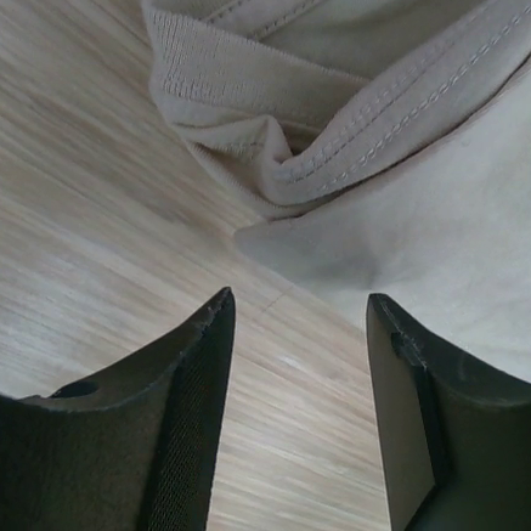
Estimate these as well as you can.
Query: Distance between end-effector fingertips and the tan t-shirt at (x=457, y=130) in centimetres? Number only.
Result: 7
